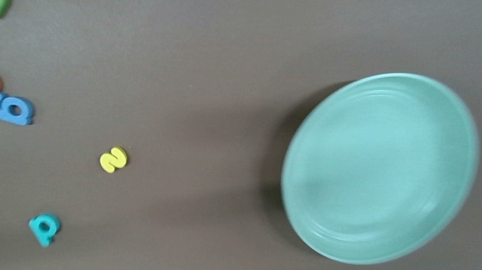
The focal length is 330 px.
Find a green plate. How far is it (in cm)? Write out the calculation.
Position in the image: (380, 168)
Edge pixels: (305, 242), (454, 93)
Size in the image = sqrt((454 - 305)^2 + (242 - 93)^2) = 211 px
Physical size ≈ 20.0 cm
Distance = focal length * physical size / size in the image = 330 * 20.0 / 211 = 31.3 cm
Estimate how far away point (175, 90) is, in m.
0.312
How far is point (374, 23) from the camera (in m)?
0.306
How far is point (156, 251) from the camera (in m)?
0.366
